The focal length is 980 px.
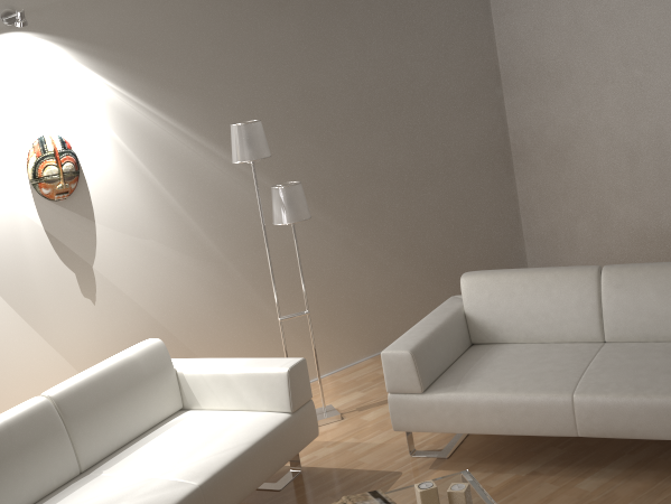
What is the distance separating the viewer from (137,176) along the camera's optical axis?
211 inches

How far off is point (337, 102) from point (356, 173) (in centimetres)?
47

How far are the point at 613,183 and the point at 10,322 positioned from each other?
374 centimetres

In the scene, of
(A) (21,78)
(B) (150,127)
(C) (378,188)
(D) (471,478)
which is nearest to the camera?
(D) (471,478)

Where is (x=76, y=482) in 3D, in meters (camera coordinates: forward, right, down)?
(4.18, -1.04, 0.92)

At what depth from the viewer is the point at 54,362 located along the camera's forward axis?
17.0 ft

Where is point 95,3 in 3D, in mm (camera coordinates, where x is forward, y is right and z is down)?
(5142, -1250, -1299)

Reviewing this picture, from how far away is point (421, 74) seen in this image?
21.2 ft

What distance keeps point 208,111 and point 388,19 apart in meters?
1.45

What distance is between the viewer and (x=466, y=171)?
676cm

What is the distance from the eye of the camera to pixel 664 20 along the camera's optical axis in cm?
569

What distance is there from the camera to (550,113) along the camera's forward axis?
6.62 meters

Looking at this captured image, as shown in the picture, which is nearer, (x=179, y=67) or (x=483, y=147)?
(x=179, y=67)

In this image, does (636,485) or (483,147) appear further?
(483,147)

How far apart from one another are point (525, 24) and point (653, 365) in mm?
3133

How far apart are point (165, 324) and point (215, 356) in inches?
14.8

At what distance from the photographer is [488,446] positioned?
15.5 feet

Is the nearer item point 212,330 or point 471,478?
point 471,478

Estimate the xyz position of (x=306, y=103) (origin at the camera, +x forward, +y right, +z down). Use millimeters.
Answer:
(5949, -177, -905)

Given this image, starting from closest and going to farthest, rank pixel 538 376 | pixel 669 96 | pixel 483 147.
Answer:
pixel 538 376 < pixel 669 96 < pixel 483 147

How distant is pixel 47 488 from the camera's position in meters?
4.09

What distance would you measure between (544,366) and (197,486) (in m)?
1.61

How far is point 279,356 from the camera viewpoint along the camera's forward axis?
5.96 m
